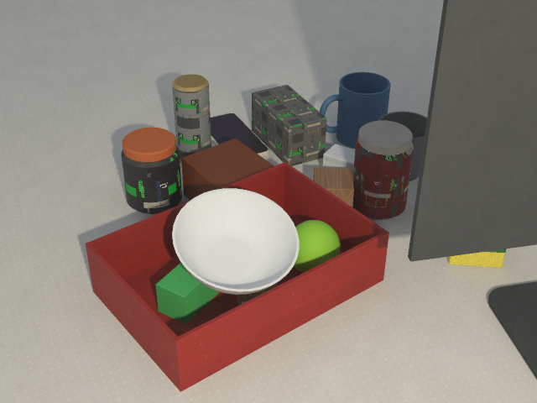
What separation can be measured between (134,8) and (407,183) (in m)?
0.913

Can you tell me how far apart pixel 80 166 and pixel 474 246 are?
648 millimetres

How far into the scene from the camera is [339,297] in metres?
0.933

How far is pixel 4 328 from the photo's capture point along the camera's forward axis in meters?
0.903

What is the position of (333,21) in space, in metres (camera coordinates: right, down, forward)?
(0.140, -0.386, 1.672)

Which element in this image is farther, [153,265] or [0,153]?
[0,153]

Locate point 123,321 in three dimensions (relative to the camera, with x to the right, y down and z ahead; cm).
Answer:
(-16.7, 13.9, 90.0)

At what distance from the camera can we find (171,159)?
1054 mm

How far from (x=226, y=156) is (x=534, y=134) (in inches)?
19.09

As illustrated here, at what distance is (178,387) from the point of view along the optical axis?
0.828 metres

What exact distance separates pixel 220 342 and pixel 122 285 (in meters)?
0.128

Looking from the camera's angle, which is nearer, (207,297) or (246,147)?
(207,297)

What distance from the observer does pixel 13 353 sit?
2.855 feet

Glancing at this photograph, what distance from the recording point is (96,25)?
164.4 centimetres

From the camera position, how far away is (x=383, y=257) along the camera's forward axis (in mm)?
953

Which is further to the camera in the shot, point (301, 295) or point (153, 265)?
point (153, 265)

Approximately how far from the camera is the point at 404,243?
3.408 ft
